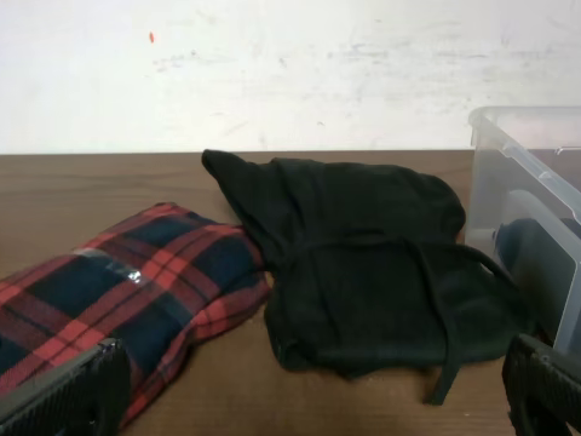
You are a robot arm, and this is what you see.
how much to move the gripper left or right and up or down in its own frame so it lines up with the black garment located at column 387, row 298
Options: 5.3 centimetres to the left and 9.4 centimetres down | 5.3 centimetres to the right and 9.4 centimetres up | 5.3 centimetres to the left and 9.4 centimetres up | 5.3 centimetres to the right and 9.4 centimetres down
5.3 centimetres to the right and 9.4 centimetres down
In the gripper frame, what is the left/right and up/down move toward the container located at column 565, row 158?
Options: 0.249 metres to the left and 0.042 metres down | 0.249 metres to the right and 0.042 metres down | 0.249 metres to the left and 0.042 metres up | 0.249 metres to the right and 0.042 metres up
0.249 metres to the right and 0.042 metres down
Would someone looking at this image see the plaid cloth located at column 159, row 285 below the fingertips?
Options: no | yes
no
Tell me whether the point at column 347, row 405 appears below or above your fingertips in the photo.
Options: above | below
below
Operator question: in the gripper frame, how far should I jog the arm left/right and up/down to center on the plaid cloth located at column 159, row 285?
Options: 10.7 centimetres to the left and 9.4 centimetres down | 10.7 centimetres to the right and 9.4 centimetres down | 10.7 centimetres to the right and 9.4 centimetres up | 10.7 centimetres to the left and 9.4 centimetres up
10.7 centimetres to the left and 9.4 centimetres down
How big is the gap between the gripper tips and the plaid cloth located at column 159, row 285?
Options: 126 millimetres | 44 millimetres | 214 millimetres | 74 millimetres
214 millimetres
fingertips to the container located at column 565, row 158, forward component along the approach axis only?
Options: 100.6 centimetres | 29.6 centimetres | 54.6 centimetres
29.6 centimetres
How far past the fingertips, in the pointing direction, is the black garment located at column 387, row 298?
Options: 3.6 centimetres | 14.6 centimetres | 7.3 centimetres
14.6 centimetres
